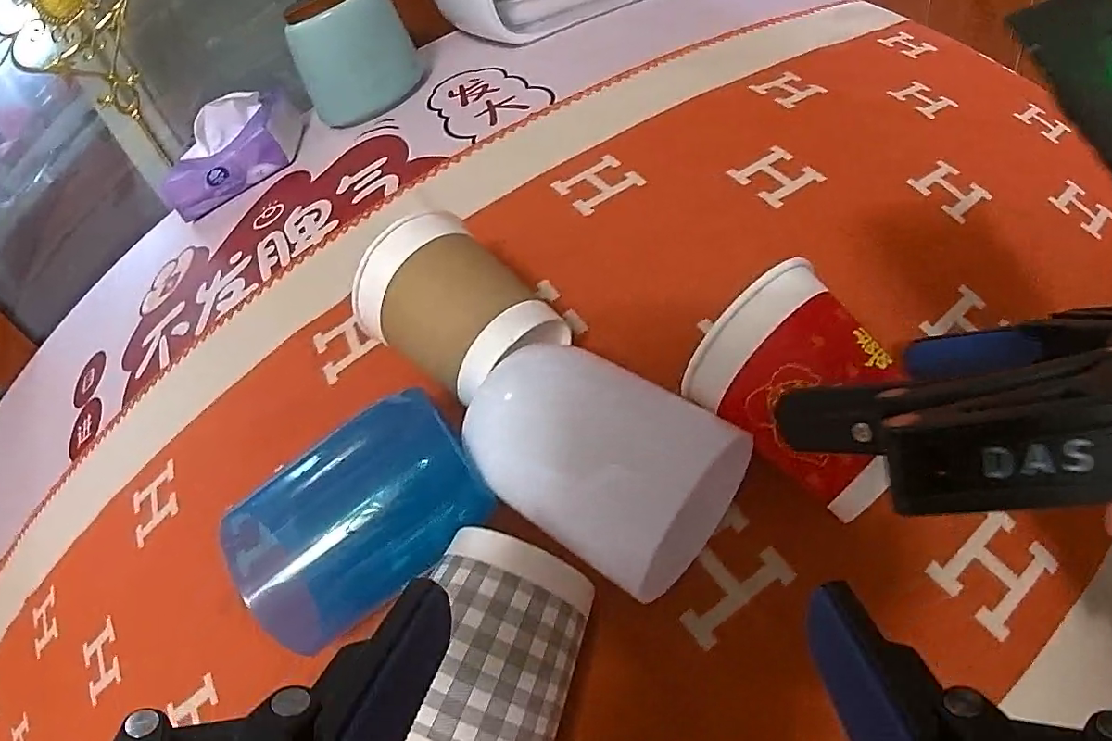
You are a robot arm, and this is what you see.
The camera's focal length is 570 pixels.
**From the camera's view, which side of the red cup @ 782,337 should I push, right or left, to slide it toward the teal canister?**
Right.

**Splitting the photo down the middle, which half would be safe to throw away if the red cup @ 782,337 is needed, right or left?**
Left.

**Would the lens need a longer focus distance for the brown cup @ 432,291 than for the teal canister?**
No.

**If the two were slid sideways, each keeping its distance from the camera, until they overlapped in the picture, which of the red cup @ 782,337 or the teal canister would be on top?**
The red cup.

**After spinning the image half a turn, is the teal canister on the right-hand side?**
Yes.

